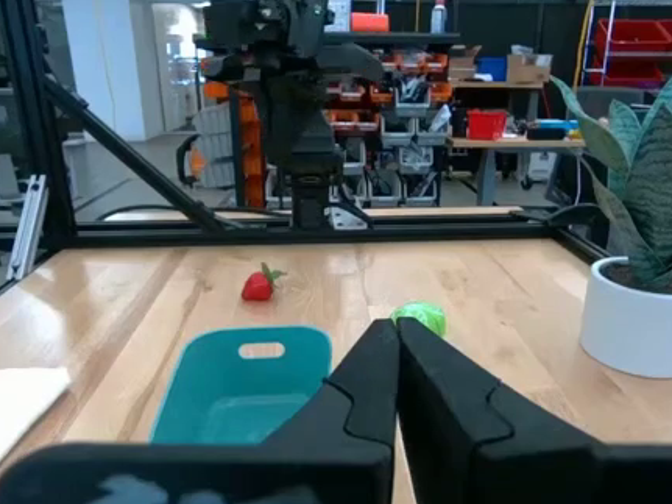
Check if the spot at (297, 188) is closer to camera than the spot at (10, 325).
a) Yes
b) No
Answer: b) No
Is the distance from the camera to the spot at (378, 203) greater than the distance to the spot at (669, 16)?
a) No
b) Yes
Answer: a) No
how far between the spot at (297, 188) and the spot at (378, 203)
a) 2514 millimeters
b) 3930 millimeters
c) 1608 millimeters
Answer: c) 1608 millimeters
Tell which is farther away: the spot at (133, 30) or the spot at (122, 236).
a) the spot at (122, 236)
b) the spot at (133, 30)
Answer: b) the spot at (133, 30)
Give me the range from the camera to the spot at (84, 245).
a) 481 millimeters
b) 1092 millimeters
c) 724 millimeters
Answer: c) 724 millimeters
